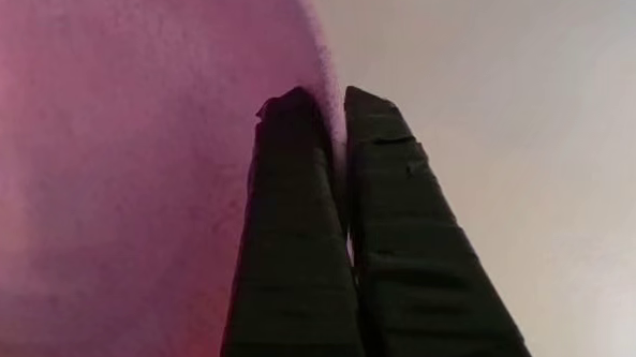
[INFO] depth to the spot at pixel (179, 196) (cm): 18.0
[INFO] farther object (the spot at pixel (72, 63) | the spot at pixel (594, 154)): spot at pixel (594, 154)
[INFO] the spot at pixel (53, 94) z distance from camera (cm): 18.0
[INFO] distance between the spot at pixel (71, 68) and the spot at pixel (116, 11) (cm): 2.0
